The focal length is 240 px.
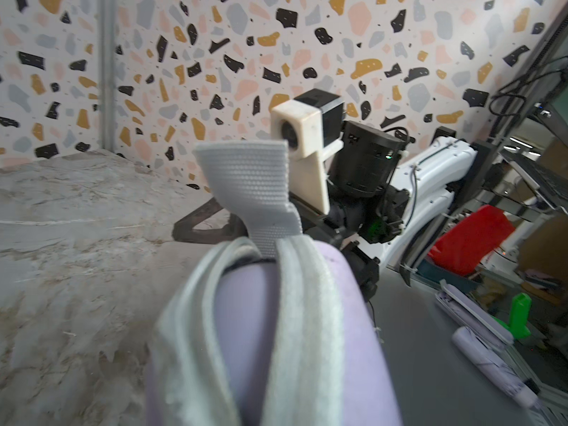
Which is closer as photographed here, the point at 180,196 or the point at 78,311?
the point at 78,311

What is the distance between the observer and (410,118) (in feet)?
2.116

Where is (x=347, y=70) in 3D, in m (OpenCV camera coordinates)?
(0.163, -0.342, 0.627)

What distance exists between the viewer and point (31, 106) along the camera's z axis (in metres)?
0.556

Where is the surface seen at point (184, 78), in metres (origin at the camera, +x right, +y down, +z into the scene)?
(-0.279, -0.350, 0.679)

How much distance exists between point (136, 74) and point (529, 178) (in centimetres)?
102.3

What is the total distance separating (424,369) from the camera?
0.469 metres

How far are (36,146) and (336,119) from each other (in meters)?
0.775

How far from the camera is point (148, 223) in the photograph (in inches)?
20.70

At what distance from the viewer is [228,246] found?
0.090m

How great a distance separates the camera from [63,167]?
585 millimetres

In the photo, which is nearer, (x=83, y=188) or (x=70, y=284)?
(x=70, y=284)

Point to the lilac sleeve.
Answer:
(362, 362)

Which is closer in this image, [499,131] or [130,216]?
[130,216]

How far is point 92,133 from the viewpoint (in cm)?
71.6

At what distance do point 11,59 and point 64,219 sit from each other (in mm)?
343

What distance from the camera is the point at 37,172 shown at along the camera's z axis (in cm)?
53.3

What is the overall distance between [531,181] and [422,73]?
1.111 feet
